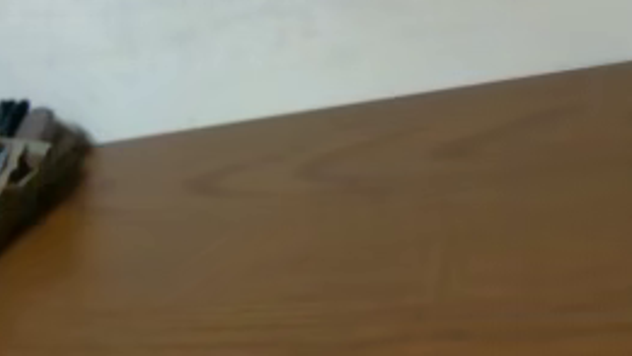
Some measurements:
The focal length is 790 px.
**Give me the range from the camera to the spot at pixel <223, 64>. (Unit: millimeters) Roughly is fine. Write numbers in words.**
six hundred sixty-three millimetres

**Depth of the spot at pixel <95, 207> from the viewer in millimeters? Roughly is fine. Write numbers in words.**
six hundred thirty-five millimetres

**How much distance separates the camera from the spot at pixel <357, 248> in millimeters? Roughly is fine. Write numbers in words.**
four hundred sixty-six millimetres

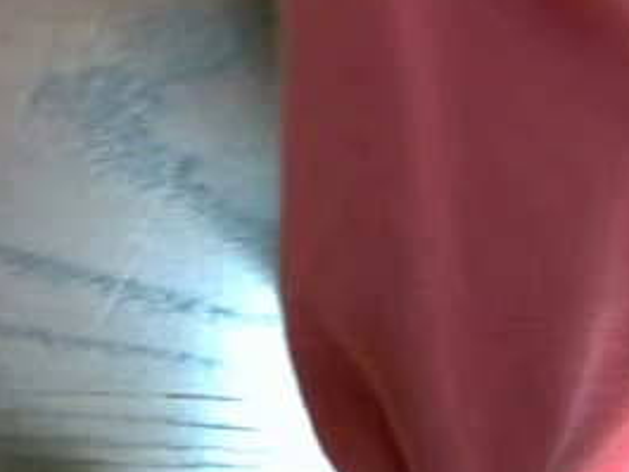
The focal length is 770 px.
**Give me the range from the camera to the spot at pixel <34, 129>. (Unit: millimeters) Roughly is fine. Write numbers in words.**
one hundred sixty-eight millimetres

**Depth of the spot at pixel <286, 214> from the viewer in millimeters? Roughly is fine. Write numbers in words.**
one hundred seventy-two millimetres

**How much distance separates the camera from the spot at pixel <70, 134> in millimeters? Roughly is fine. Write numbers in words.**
one hundred sixty-eight millimetres

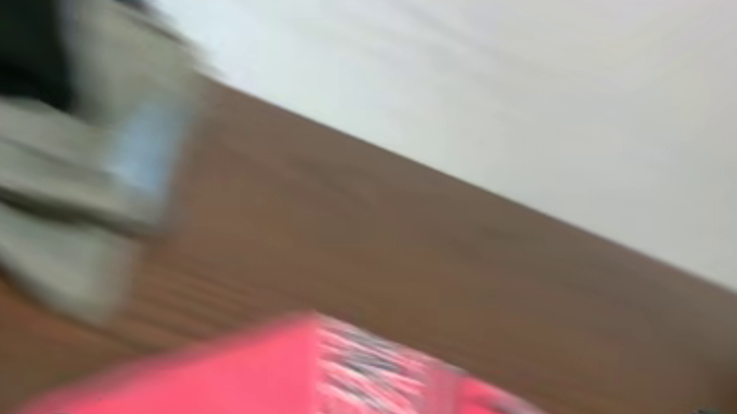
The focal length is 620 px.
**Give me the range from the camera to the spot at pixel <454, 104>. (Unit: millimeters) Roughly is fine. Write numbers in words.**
six hundred fifty-two millimetres

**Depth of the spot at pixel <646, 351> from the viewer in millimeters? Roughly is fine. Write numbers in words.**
six hundred one millimetres

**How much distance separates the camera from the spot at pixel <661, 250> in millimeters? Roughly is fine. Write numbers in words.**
eight hundred seventy millimetres

